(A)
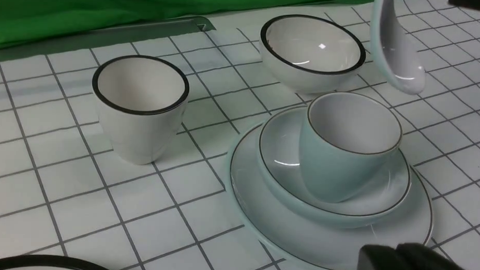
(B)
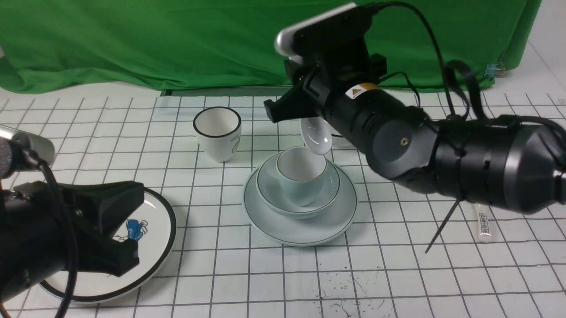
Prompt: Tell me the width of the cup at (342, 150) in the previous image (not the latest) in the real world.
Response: 9.2 cm

